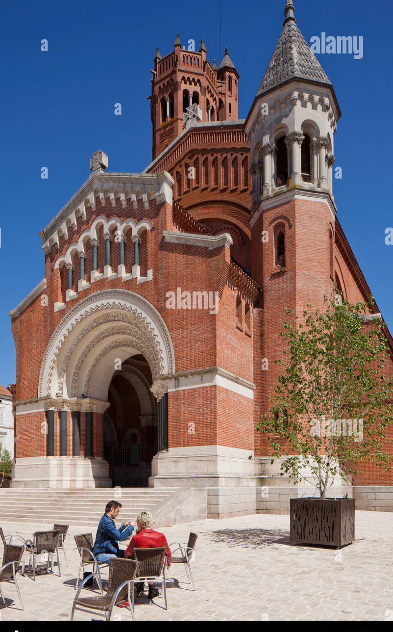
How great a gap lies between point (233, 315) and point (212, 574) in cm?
1162

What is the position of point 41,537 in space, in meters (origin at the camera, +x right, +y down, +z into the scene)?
(-2.66, 3.79, 9.58)

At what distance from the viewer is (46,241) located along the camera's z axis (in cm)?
2509

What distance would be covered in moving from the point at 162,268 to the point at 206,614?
1465cm

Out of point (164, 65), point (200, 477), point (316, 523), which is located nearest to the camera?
point (316, 523)

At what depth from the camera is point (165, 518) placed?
15.1m

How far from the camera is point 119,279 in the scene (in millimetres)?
21718

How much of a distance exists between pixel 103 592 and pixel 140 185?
644 inches

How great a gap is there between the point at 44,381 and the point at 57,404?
114 cm

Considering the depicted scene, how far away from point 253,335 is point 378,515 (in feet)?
25.4

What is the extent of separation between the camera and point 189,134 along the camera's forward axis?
29.0 metres

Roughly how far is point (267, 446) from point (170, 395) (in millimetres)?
4187

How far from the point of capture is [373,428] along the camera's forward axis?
22043 millimetres

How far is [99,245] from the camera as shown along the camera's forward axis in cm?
2307

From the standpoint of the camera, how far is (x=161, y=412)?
63.5 feet

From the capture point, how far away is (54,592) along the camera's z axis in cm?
800

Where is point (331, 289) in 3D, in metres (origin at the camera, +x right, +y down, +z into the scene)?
(5.19, -1.03, 21.78)

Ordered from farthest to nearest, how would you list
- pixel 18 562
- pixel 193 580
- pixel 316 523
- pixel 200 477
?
pixel 200 477 → pixel 316 523 → pixel 193 580 → pixel 18 562

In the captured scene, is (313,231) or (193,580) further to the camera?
(313,231)

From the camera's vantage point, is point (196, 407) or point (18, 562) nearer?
point (18, 562)

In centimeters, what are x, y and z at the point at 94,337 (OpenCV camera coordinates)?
(-423, 88, 2329)

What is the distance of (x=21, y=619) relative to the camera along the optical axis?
653 centimetres

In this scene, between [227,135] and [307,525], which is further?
[227,135]
